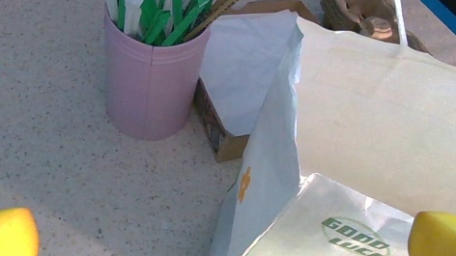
- Toward which side of the photo does the bag at <374, 134> have to be moved to sit in line with the gripper?
- Left
- Using the pink cup as the anchor, say whether the bag at <374, 134> is right or left of it in the image.
- Right
- After a forward step of 10 inches, would the gripper's fingertips sit short of the bag at <374, 134>?
- No
- Starting at the bag at <374, 134> in the picture, would you move down or up to reach the pink cup?
- Up
